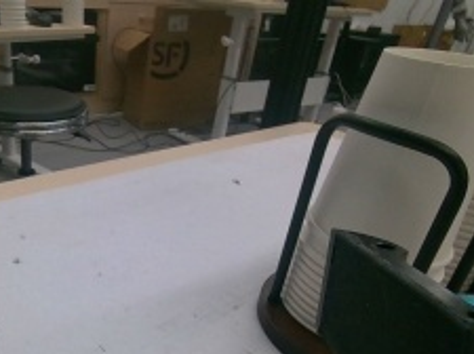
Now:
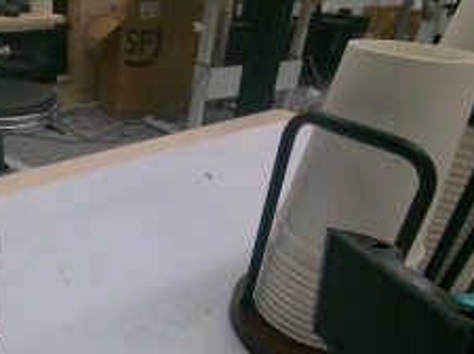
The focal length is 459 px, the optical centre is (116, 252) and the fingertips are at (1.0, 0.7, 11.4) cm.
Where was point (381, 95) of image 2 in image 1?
[414, 100]
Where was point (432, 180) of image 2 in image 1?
[464, 182]
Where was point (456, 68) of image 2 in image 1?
out of view
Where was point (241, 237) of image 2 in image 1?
[269, 240]
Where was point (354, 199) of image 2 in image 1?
[385, 200]
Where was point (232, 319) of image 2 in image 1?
[260, 316]
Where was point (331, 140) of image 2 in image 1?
[364, 142]
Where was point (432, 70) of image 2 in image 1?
[466, 76]
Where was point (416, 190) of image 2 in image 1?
[446, 192]
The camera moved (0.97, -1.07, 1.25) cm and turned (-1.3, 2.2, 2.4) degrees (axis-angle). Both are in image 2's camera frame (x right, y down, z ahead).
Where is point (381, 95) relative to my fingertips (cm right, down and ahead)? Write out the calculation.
In image 1: (414, 100)
Lens distortion: small
With the camera's turn undone = (414, 100) rotated by (1.3, -2.2, -2.4) degrees = (385, 80)
Parallax in y = 80 - 95 = -15 px
Pixels from centre = 80 - 252 = -172 px
Depth = (focal length · move down - pixels from centre · move ahead) / parallax = (459 · (-1.07) - (-172) · 1.25) / (-15) = (-491.13 - (-215)) / (-15) = -276.13 / (-15) = 18.4 cm
Right of the camera = (x - centre x) · depth / focal length = (381 - 116) · 18.4 / 459 = 10.6 cm
Down from the camera = (y - centre y) · depth / focal length = (95 - 252) · 18.4 / 459 = -6.3 cm
From the fingertips = (right, down, depth) - fingertips = (10.6, -6.3, 18.4) - (1.0, 0.7, 11.4) = (9.6, -7.0, 7.0) cm
Between the fingers? no
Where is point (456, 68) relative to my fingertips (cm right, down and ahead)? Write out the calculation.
In image 1: out of view, so can't triangulate
Depth by eye ≈ 17.4 cm
Right of the camera ≈ 13.0 cm
Down from the camera ≈ -7.1 cm
From the fingertips = (right, down, depth) - fingertips = (13.0, -7.1, 17.4) - (1.0, 0.7, 11.4) = (12.0, -7.8, 6.0) cm
Between the fingers? no
